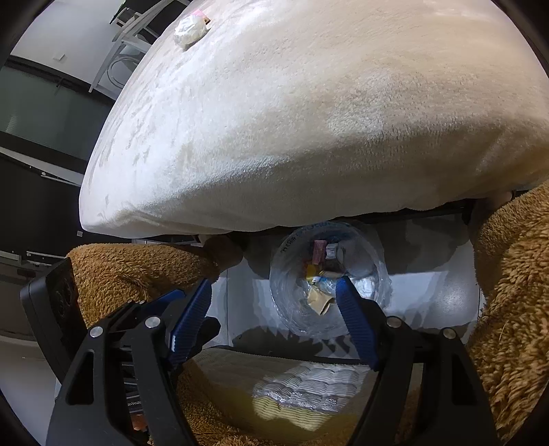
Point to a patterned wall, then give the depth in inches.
I can't tell, because I don't see any patterned wall.

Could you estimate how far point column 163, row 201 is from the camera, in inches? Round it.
Roughly 9 inches

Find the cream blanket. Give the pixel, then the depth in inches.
column 308, row 120, 5 inches

